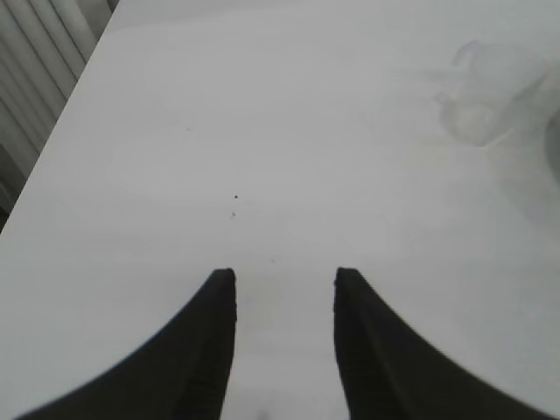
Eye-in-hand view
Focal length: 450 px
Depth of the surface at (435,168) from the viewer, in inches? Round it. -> about 17 in
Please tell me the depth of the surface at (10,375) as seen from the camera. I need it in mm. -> about 344 mm
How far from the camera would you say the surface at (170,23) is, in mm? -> about 596 mm
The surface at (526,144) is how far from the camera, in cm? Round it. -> about 45 cm
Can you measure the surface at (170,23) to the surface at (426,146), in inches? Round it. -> about 15 in
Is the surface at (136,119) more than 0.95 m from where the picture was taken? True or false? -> false
